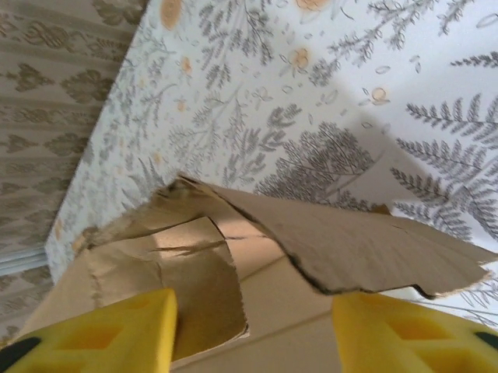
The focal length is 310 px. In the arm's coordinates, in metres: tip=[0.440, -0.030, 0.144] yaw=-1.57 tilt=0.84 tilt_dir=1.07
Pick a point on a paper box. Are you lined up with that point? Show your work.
Paper box: pixel (253, 264)
Spot straight below the gripper: (399, 231)
Offset right in the picture ≈ -0.112 m
Offset up in the picture ≈ -0.042 m
Picture right, in the arm's axes = (cos(yaw), sin(yaw)) = (cos(-1.57), sin(-1.57)) = (0.001, -1.000)
Picture up, in the arm's axes = (-sin(yaw), cos(yaw)) = (1.000, 0.001)
Move = offset right × picture right + offset up × picture up = -0.112 × (0.001, -1.000) + (-0.042) × (1.000, 0.001) = (-0.042, 0.112) m
New position = tip + move = (0.440, -0.030) + (-0.042, 0.112) = (0.398, 0.082) m
Length of the move = √((-0.042)² + 0.112²) = 0.120 m
Lined up (within 0.02 m)? 0.120 ≥ 0.02, so no
